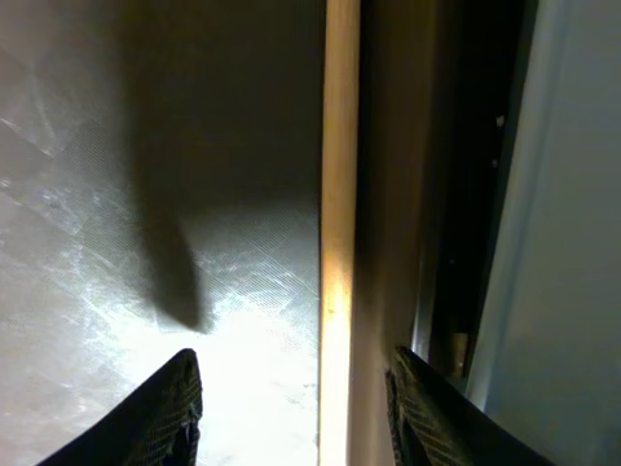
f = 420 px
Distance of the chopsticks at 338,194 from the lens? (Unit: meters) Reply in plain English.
Along the camera's viewing axis, the chopsticks at 338,194 is 0.097 m out.
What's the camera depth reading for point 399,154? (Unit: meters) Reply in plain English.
Point 399,154 appears at a camera distance of 0.096 m.
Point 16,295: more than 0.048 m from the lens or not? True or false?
true
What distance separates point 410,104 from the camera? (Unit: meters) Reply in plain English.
Relative to the camera, point 410,104 sits at a depth of 0.092 m.
